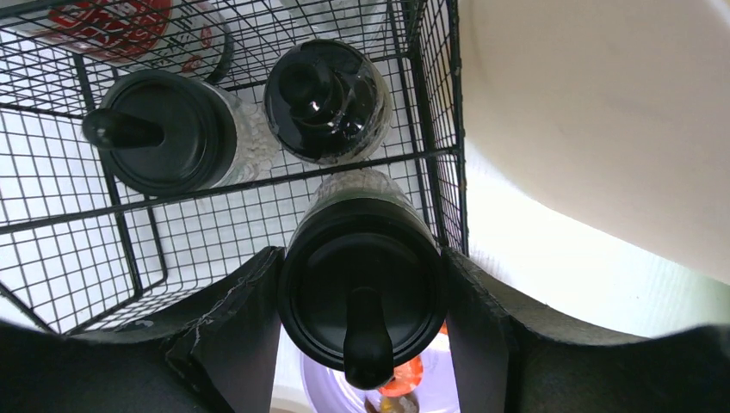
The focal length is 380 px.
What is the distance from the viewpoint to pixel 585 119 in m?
0.296

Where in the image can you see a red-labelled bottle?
(129, 17)

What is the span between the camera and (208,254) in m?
0.339

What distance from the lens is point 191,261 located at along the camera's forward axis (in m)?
0.341

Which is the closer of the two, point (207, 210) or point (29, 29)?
point (29, 29)

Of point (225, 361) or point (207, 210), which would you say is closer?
point (225, 361)

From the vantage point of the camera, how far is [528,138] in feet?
1.001

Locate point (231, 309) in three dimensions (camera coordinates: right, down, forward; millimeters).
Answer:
(-32, 23, 86)

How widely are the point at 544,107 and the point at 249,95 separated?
24.3cm

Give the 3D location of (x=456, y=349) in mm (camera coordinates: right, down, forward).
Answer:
(28, 46, 122)

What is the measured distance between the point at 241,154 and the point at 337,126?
0.073m

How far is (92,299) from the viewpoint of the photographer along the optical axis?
1.155 feet

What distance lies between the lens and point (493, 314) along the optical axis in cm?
8.4

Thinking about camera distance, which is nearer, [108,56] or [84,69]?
[108,56]

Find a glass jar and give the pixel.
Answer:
[361, 284]

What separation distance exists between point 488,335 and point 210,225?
0.986ft

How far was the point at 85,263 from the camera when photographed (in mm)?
347

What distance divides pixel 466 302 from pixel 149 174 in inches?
6.33

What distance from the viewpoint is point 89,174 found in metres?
0.336
